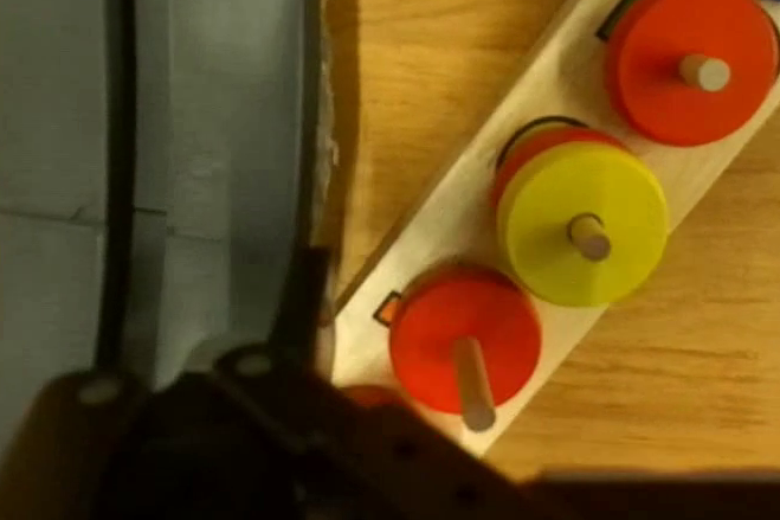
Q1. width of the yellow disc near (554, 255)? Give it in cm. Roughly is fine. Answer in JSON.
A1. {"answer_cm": 4}

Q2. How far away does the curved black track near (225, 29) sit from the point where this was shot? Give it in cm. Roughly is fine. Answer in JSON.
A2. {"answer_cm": 17}

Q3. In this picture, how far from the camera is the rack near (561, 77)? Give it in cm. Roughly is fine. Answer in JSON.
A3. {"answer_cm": 20}

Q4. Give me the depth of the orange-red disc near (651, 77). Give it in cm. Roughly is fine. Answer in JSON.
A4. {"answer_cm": 18}

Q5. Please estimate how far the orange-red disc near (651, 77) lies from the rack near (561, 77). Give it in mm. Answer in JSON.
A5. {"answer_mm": 23}

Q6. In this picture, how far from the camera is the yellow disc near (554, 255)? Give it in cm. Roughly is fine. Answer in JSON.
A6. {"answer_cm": 18}

